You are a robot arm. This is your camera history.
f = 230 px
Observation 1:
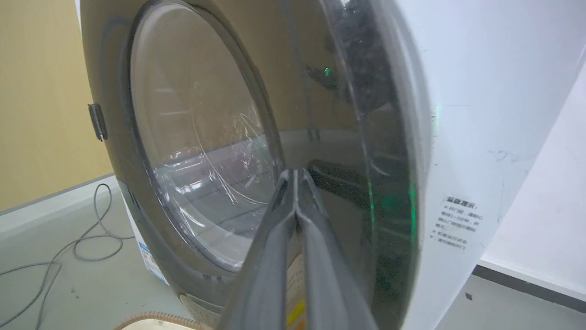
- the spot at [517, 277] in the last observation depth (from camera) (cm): 64.7
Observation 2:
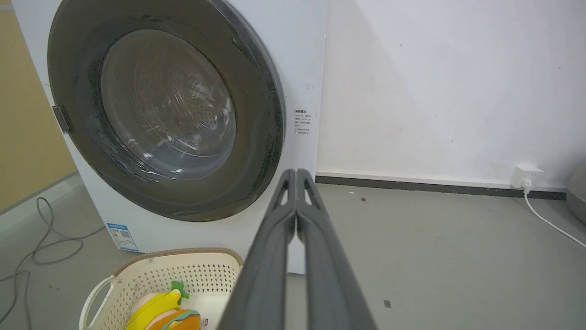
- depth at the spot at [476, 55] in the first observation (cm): 14.7
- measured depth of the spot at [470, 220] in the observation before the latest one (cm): 18.5
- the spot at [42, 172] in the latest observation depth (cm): 89.3
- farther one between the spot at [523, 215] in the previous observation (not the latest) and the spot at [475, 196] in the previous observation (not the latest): spot at [523, 215] in the previous observation (not the latest)
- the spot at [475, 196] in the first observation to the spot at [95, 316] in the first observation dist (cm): 78.2
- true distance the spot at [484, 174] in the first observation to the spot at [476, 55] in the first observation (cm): 8.9
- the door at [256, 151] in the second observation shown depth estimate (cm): 42.8
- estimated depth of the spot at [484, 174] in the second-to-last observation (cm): 16.9
